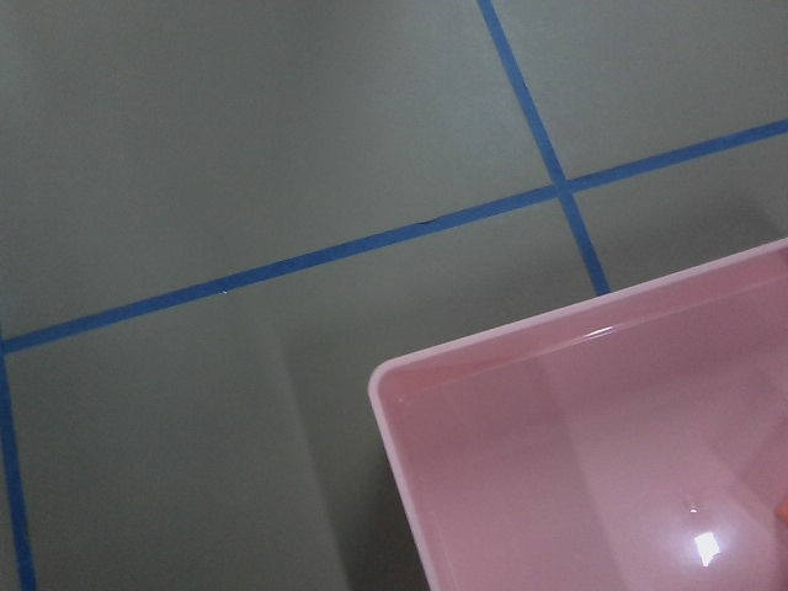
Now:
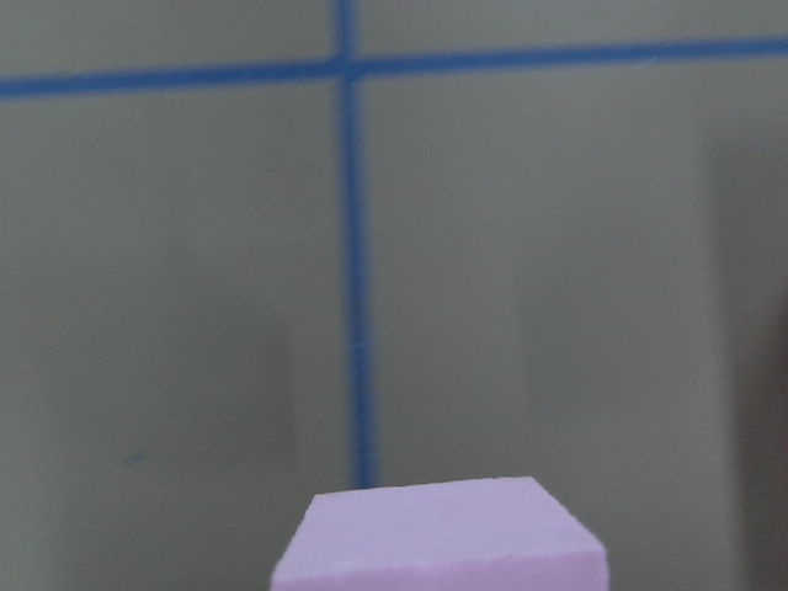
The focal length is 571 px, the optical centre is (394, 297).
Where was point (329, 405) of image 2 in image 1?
out of view
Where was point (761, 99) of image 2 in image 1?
[358, 272]
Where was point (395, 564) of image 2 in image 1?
out of view
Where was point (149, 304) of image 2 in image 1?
out of view
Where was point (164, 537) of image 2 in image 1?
out of view
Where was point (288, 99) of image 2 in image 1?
out of view
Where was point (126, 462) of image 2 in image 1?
out of view
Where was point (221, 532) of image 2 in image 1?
out of view
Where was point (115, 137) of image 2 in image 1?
out of view
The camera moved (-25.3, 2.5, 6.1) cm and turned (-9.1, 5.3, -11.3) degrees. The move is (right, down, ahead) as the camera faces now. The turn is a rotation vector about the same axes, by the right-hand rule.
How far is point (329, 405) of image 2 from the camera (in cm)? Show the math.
In image 1: out of view, so can't triangulate
Depth by eye ≈ 28.5 cm
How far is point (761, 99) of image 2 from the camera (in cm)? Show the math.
In image 1: (358, 272)
Lens distortion: small
With the camera's turn undone = (358, 272) rotated by (9.1, -5.3, 11.3) degrees = (318, 167)
Shift in x = 318 - 761 = -443 px
Pixels from centre = 318 - 394 = -76 px
Depth = (focal length * move right - pixels from centre * move ahead) / shift = (571 * (-25.3) - (-76) * 6.1) / (-443) = (-14446.3 - (-463.6)) / (-443) = -13982.7 / (-443) = 31.6 cm
